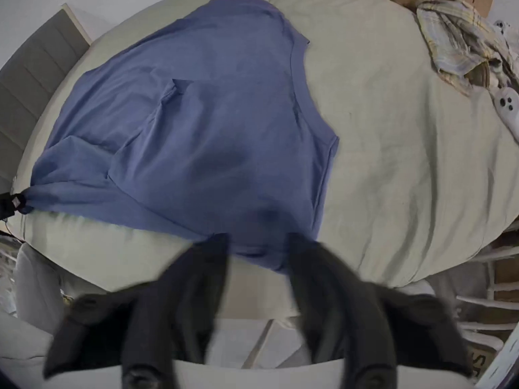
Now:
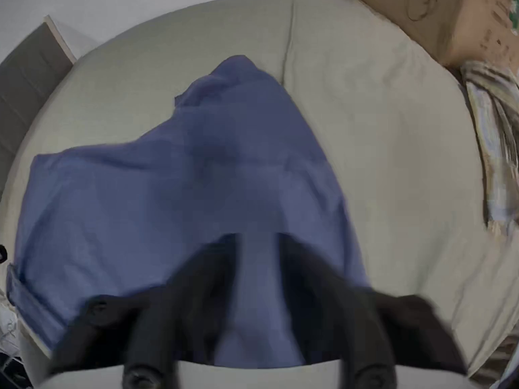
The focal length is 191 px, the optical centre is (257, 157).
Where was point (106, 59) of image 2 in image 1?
[128, 28]
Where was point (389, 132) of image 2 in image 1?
[336, 23]
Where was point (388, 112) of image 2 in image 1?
[337, 16]
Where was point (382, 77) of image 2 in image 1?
[336, 5]
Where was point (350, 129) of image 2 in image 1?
[308, 22]
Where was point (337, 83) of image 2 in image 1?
[302, 7]
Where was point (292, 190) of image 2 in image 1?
[270, 43]
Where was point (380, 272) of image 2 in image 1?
[333, 71]
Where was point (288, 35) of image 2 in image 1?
out of view
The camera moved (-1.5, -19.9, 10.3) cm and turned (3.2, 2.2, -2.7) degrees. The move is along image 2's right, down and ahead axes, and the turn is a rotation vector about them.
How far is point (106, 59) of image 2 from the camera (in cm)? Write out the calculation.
In image 1: (128, 28)
Lens distortion: too large to triangulate
Depth ≈ 47.5 cm
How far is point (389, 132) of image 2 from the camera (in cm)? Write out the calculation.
In image 1: (336, 23)
Lens distortion: too large to triangulate
Depth ≈ 20.0 cm
